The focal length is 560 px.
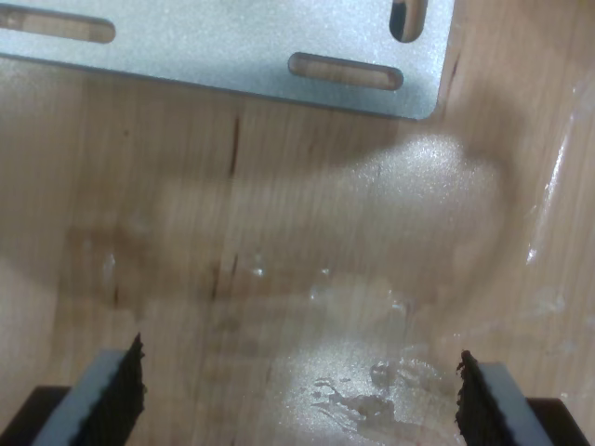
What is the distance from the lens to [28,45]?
0.15 meters

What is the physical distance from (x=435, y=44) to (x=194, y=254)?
8.9cm

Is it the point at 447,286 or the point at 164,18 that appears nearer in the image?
the point at 164,18

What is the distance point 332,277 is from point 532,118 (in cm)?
7.4

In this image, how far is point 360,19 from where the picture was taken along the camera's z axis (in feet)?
0.50

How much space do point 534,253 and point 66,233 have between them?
13.7 centimetres

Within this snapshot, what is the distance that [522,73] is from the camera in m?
0.16

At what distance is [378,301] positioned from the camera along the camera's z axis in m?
0.17

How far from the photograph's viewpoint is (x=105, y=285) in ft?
0.54

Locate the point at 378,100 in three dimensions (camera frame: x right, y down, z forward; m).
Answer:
(0.020, -0.033, 0.155)

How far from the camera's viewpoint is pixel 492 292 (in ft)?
0.56

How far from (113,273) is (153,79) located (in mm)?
56

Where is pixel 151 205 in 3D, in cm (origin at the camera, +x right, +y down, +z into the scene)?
(-4.4, -0.4, 16.1)

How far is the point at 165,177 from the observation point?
160 millimetres

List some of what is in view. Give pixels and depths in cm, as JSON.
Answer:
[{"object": "slotted metal plate", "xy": [232, 45], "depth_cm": 15.1}]

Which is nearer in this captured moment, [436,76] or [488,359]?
[436,76]

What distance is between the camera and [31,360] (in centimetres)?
16.6
